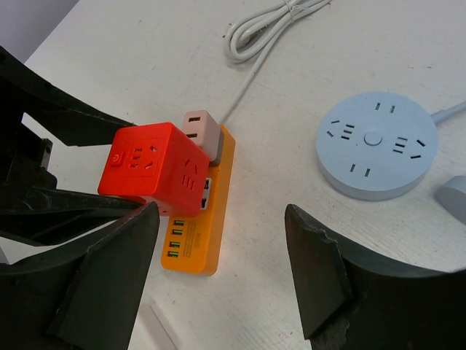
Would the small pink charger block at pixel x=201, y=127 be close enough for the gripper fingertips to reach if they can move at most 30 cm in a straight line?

Yep

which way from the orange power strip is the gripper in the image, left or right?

right

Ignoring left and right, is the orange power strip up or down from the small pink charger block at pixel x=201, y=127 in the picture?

down

